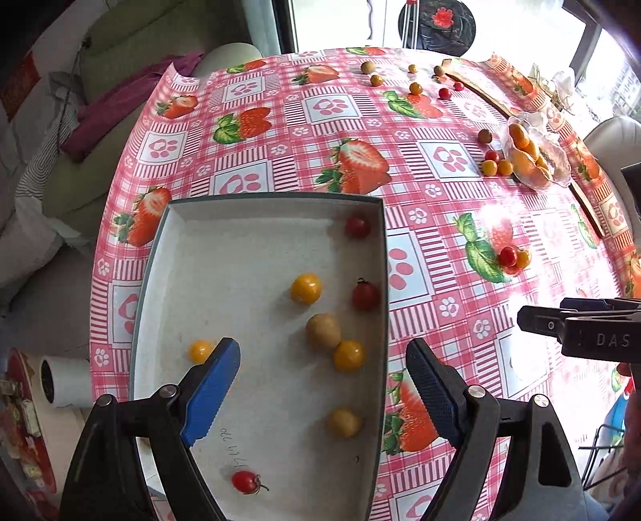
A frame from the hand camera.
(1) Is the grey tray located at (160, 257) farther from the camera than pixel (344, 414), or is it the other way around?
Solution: The grey tray located at (160, 257)
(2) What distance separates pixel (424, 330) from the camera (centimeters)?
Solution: About 19.8 centimeters
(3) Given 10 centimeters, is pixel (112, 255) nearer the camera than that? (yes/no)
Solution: No
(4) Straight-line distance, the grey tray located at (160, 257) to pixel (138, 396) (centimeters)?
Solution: About 13.8 centimeters
